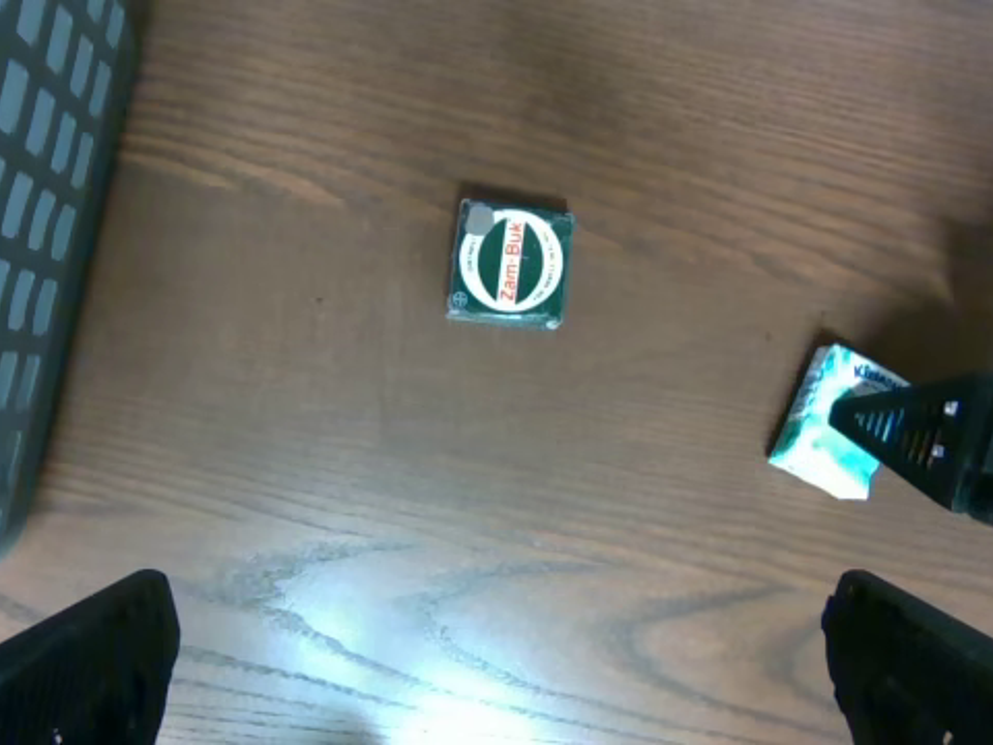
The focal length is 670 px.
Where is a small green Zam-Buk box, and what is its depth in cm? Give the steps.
Position in the image: (516, 239)
Endpoints: (504, 323), (517, 208)
Size in the image = √((517 - 504)² + (323 - 208)²) = 116 px
Physical size ≈ 6.3 cm
Distance from the camera = focal length × physical size / size in the image = 670 × 6.3 / 116 = 36.4 cm
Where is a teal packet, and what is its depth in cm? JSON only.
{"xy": [814, 452], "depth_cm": 37.3}
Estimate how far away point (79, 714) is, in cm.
7.7
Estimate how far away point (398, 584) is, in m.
0.37
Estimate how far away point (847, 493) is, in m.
0.38
